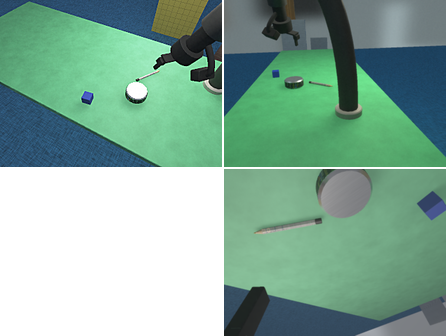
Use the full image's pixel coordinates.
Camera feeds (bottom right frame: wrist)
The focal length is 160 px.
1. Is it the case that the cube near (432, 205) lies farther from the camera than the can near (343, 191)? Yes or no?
Yes
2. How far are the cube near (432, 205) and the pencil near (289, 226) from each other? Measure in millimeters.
269
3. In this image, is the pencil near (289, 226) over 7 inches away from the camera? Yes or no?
Yes
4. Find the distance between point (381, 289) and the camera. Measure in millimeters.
631
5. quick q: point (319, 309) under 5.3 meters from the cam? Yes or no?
Yes
